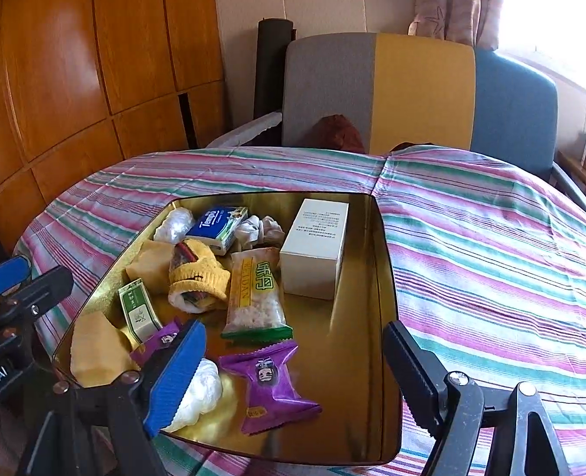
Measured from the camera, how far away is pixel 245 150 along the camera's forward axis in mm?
604

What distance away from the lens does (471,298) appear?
0.775 ft

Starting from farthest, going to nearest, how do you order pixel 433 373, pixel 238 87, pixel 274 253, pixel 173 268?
pixel 238 87 → pixel 274 253 → pixel 173 268 → pixel 433 373

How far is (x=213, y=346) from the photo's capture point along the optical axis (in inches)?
8.72

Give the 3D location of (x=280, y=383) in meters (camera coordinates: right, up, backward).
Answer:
(-0.008, -0.093, -0.153)

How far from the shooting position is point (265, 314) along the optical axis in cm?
21.3

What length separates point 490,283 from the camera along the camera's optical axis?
25.0cm

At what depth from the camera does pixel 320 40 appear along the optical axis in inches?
33.94

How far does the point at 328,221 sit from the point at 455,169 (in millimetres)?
334

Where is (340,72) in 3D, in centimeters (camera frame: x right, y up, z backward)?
(18.2, 64.2, -87.7)

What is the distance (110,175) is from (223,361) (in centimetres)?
77.5

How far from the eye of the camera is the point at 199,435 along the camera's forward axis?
154mm

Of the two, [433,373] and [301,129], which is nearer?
[433,373]

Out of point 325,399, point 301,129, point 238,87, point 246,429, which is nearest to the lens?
point 246,429

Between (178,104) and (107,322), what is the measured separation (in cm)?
123.0

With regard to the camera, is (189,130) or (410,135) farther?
(189,130)

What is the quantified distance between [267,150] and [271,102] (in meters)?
0.670

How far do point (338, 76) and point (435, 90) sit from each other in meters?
0.373

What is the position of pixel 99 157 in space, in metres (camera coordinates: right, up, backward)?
(-0.748, 0.319, -0.797)

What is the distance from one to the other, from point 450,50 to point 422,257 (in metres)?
0.893

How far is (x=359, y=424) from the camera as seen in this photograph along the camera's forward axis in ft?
0.512

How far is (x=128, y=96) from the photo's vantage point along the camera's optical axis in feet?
2.721

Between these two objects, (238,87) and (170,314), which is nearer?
(170,314)
